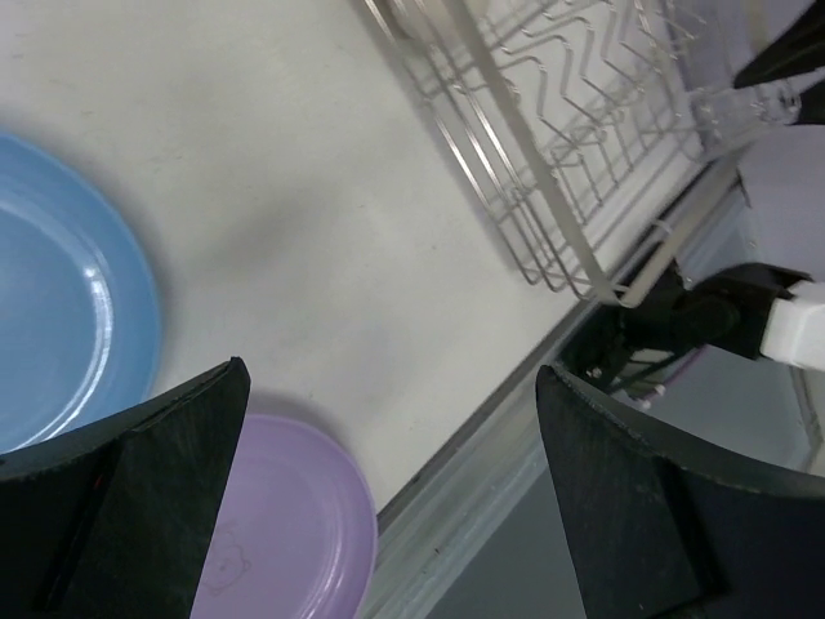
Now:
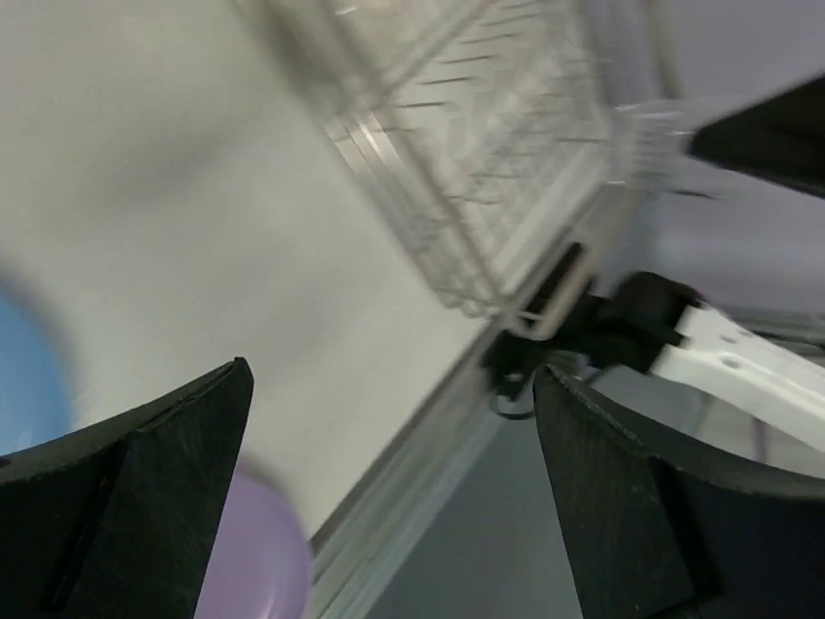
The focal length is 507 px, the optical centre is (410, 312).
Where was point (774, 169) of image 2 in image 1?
moved
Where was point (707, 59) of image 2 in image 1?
hidden
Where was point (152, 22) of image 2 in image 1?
out of view
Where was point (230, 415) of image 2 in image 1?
on the gripper
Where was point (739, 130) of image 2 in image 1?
moved
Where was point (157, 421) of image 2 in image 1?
on the gripper
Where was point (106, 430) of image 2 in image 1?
on the gripper
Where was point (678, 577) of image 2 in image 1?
on the gripper
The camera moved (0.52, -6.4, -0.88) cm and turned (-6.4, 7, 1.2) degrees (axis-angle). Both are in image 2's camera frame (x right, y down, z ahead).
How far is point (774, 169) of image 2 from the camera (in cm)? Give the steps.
Same point in image 1: it moved, so can't triangulate
Depth by eye ~ 26.0 cm
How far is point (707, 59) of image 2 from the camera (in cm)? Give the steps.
Same point in image 1: hidden, so can't triangulate
Depth by eye ~ 54.9 cm
